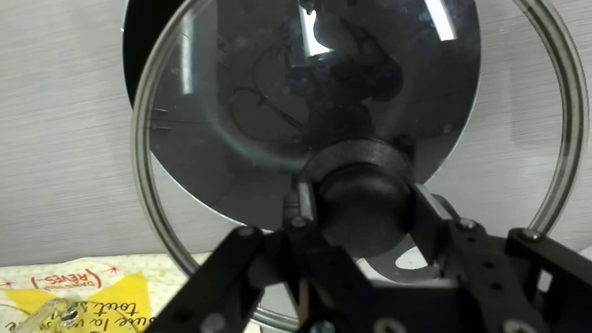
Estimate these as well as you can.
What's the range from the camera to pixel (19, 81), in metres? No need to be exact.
It's about 0.36 m away.
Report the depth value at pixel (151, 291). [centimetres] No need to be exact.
Roughly 46 cm.
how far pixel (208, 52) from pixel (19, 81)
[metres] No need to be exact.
My estimate is 0.31 m.
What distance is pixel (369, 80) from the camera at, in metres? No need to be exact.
It's about 0.18 m away.
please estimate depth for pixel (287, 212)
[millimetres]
It's 141 mm away.
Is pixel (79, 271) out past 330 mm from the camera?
Yes
